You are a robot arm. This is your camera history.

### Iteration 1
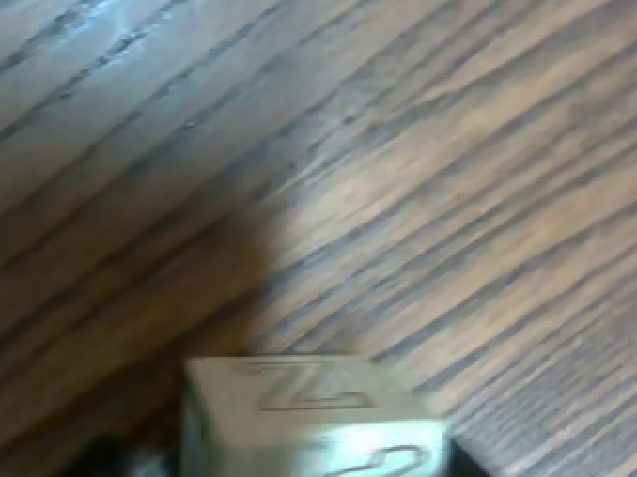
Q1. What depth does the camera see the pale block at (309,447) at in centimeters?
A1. 7.9 cm

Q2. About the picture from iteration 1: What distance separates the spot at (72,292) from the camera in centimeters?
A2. 9.2 cm

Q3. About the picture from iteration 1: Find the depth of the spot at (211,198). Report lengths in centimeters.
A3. 9.7 cm


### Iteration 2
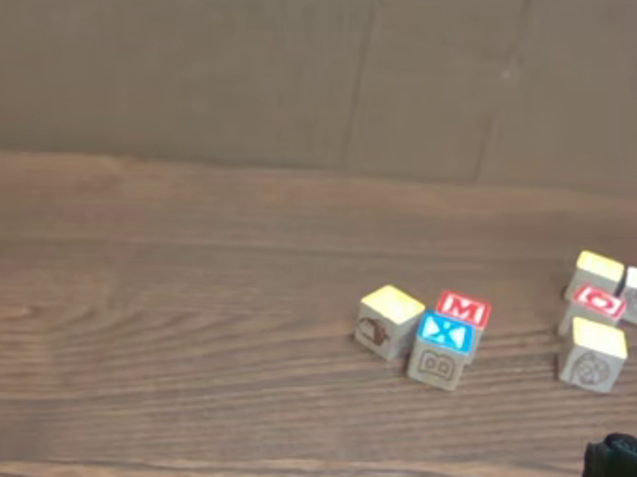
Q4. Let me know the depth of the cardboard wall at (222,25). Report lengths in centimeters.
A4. 56.4 cm

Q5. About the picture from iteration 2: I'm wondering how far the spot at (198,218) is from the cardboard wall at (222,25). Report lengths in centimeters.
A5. 19.1 cm

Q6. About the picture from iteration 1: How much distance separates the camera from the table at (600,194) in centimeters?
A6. 12.0 cm

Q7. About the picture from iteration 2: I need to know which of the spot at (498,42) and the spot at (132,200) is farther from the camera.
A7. the spot at (498,42)

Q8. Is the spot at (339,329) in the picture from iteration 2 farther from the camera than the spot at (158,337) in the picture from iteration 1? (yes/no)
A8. yes

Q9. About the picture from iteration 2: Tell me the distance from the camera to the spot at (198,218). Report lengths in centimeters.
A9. 50.6 cm

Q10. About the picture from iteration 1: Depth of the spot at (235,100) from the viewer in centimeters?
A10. 9.6 cm

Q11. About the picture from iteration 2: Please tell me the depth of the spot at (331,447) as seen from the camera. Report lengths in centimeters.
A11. 31.4 cm

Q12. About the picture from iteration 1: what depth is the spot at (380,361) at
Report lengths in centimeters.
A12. 10.9 cm

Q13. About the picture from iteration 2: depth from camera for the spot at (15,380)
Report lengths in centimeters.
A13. 31.6 cm

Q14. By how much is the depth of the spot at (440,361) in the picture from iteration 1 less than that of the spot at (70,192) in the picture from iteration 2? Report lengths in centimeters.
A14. 40.1 cm

